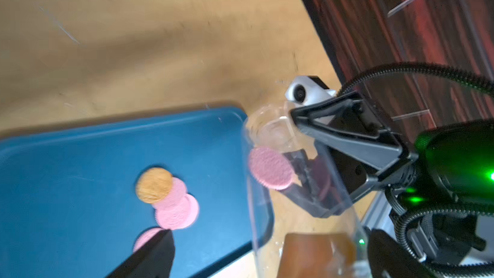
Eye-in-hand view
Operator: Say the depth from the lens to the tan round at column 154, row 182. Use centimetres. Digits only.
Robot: 26.7
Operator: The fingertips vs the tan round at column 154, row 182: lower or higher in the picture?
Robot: lower
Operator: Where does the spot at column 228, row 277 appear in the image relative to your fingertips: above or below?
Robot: below
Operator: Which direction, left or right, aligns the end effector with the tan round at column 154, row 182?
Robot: left
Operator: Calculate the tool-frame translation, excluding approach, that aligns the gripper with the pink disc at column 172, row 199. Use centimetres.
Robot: 12.7 to the left / 11.9 down
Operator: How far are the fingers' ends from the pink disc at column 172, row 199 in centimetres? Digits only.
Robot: 22.4
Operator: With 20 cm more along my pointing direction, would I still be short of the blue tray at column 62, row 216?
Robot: no
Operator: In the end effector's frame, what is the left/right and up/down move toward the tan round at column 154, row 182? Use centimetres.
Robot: 14.8 to the left / 9.4 down
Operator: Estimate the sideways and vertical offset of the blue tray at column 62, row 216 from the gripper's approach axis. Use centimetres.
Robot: 22.4 to the left / 9.4 down
